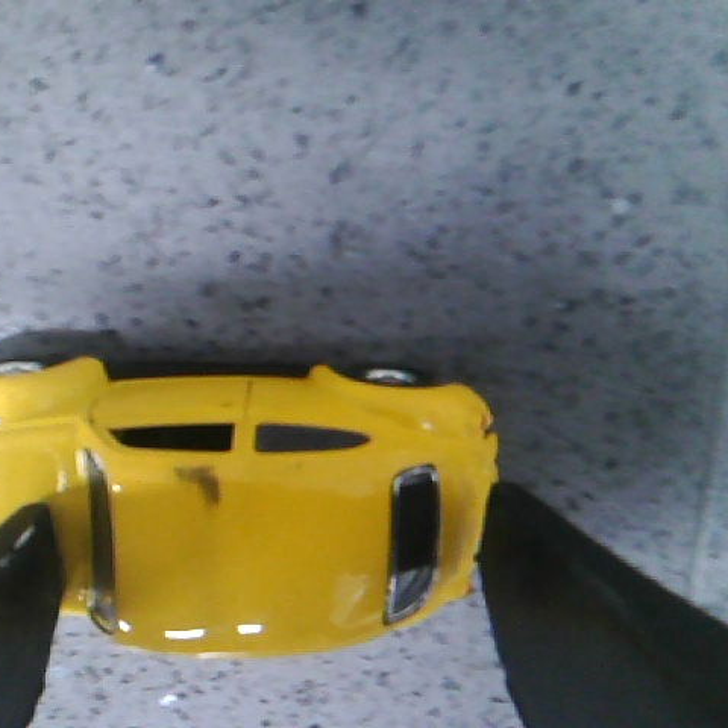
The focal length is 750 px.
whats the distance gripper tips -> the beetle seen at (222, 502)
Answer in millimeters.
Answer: 15
